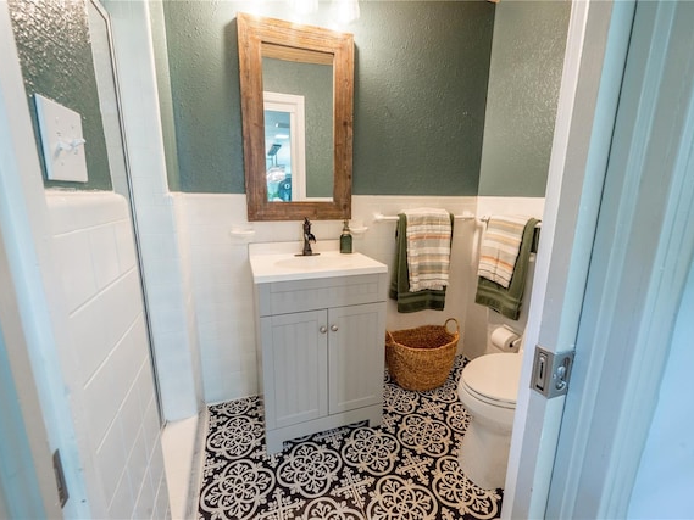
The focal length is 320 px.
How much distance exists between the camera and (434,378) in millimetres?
1888

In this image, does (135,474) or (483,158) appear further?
(483,158)

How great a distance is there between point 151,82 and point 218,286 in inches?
38.0

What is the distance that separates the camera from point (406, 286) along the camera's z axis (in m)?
1.96

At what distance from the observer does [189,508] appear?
3.94 feet

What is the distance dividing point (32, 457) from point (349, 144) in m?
1.67

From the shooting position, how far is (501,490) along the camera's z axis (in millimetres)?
1323

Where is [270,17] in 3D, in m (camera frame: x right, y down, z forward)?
(-0.37, -1.17, 1.52)

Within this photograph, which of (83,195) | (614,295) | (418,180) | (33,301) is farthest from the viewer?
(418,180)

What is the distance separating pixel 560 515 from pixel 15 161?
95 centimetres

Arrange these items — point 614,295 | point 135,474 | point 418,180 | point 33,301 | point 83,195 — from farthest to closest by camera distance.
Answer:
point 418,180 → point 135,474 → point 83,195 → point 614,295 → point 33,301

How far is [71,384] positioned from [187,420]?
139 cm

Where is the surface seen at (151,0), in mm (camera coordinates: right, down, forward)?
(-780, -1040, 1269)

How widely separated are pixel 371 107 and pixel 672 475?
5.90ft

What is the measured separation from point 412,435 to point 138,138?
1.83m

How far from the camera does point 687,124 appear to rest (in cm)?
38

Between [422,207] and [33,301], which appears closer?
[33,301]

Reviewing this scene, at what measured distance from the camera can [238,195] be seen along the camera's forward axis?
64.5 inches

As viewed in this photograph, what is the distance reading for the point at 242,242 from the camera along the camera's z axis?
5.56 feet

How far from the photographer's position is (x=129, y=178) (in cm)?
128

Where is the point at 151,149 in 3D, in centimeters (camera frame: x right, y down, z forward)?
(-79, -45, 129)

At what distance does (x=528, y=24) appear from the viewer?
1688 mm

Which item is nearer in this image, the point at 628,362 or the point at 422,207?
the point at 628,362
